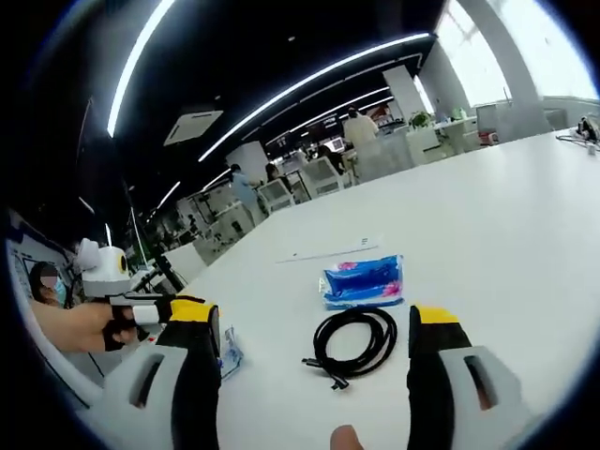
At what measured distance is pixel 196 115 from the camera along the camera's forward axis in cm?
248.5

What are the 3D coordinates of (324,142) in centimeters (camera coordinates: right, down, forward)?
(26.0, -134.5, 330.9)

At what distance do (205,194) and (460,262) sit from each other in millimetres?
5771

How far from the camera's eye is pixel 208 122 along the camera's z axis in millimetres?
3004

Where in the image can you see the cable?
(352,339)

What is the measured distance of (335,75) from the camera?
3884 mm

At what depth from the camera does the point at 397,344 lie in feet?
0.589

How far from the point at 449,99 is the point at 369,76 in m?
2.360

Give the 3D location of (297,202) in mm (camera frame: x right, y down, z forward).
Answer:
(-205, -271, 3271)

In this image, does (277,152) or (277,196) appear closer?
(277,196)

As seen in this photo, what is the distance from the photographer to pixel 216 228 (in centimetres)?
470.0

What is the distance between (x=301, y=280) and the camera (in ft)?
1.336

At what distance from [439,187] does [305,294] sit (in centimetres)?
48.8

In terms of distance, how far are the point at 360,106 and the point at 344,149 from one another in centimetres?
272.5

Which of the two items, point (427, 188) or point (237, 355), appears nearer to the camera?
point (237, 355)

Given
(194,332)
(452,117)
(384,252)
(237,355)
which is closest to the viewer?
(194,332)

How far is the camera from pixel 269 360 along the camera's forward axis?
23.1 centimetres

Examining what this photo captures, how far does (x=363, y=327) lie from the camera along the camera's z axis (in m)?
0.229
